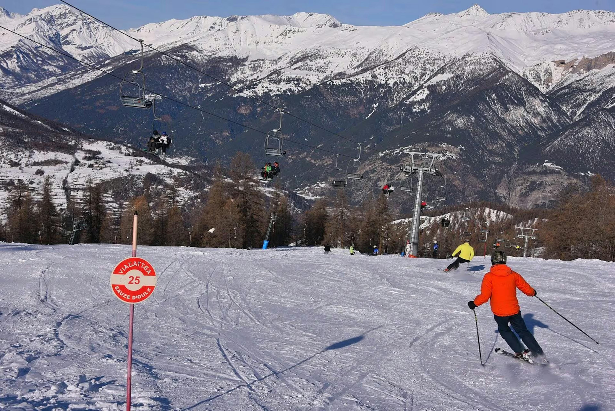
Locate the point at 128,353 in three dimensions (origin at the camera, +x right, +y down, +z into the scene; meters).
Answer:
(-2.62, 2.16, 8.21)

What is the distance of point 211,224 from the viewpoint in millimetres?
63656

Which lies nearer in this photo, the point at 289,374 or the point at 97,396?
the point at 97,396

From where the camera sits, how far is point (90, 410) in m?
6.41

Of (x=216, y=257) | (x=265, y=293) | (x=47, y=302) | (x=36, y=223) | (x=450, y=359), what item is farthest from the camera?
(x=36, y=223)

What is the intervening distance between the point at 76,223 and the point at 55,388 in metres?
65.3

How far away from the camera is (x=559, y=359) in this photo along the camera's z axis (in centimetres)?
1051

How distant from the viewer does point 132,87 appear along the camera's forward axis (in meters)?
29.9

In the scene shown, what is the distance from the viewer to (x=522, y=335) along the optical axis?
1004cm

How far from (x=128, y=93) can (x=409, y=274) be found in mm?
13155

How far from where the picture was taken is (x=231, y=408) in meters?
6.92

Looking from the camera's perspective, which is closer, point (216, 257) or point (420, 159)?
point (216, 257)

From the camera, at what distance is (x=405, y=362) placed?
1000 cm

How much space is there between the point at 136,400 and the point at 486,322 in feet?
31.7

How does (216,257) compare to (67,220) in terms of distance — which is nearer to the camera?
(216,257)

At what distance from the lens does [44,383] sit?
7.16 metres

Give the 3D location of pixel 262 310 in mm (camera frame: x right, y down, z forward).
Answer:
(-1140, 2669, 14250)

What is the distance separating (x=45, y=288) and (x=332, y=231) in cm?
5942

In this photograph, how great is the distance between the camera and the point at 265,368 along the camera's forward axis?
8.91 metres

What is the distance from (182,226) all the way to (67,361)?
71.1m

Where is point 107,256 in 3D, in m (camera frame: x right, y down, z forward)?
(-8.12, 2.08, 22.78)

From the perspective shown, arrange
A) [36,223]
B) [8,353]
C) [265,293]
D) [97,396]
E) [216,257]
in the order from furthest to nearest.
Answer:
[36,223] → [216,257] → [265,293] → [8,353] → [97,396]

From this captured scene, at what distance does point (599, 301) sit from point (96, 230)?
63.6m
